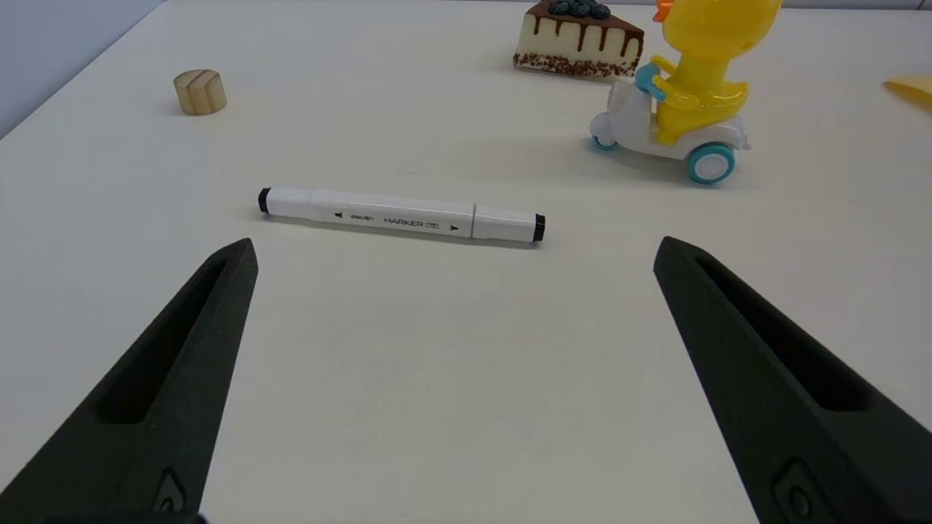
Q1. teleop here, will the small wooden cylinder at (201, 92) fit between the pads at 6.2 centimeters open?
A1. Yes

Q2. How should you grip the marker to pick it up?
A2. Grip it gently across the middle of its barrel.

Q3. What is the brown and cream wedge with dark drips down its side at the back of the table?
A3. It looks like a slice of cake with chocolate dripping down it.

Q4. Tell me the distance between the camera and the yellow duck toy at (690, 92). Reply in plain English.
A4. Looks like 29.4 centimeters.

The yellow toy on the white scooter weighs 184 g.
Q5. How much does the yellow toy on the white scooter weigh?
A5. The yellow toy on the white scooter weighs 184 g.

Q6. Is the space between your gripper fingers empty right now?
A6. Yes, it's empty.

